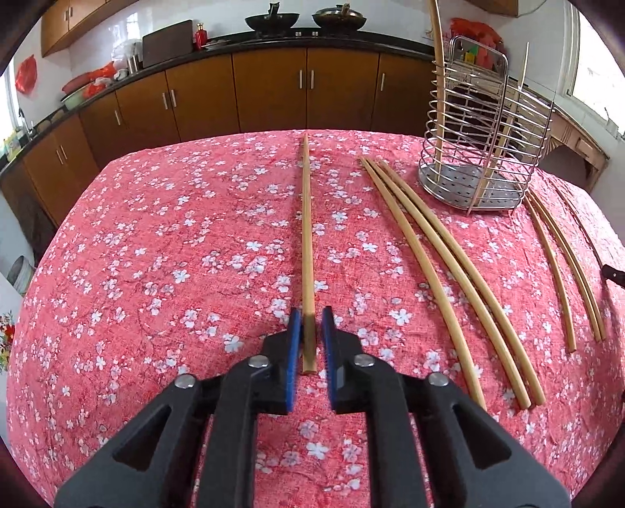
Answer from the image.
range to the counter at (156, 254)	15.6 centimetres
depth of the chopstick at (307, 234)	16.5 centimetres
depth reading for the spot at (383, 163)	23.8 centimetres
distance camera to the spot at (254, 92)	102.9 centimetres
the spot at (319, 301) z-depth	13.8 centimetres
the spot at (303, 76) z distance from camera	98.4 centimetres
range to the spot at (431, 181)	20.6 centimetres
